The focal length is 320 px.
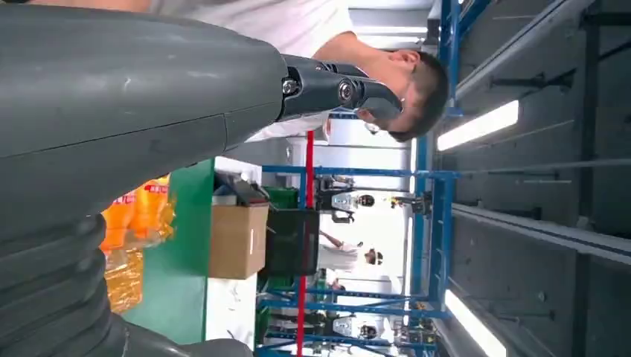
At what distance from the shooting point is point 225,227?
3.114 feet
